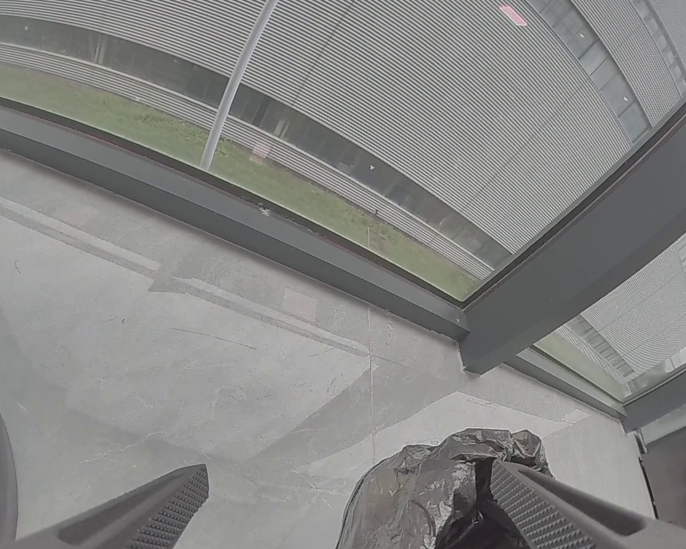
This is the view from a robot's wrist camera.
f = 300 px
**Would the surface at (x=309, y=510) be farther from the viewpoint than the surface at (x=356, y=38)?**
No

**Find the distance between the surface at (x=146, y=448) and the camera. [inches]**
10 inches

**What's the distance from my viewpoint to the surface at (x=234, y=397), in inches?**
13 inches

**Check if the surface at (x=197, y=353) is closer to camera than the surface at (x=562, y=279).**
Yes

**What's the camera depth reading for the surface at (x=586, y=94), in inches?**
16 inches

